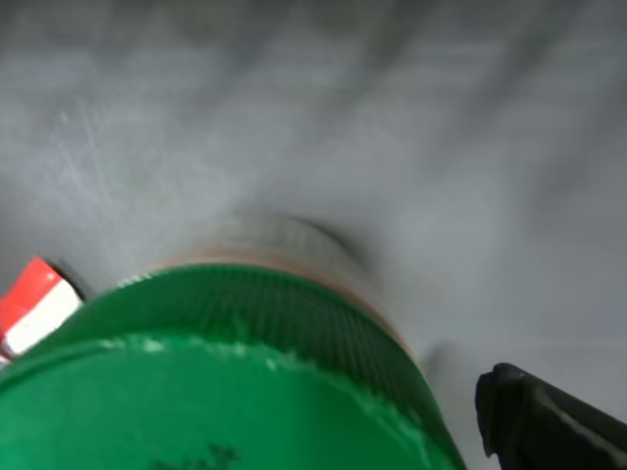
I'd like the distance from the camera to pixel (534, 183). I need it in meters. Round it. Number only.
0.12
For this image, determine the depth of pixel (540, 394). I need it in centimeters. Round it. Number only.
8
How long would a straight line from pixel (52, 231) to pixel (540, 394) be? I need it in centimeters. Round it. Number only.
13
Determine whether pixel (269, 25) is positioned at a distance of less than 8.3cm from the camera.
nope
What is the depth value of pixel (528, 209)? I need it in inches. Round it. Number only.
5
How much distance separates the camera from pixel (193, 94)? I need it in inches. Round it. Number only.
5
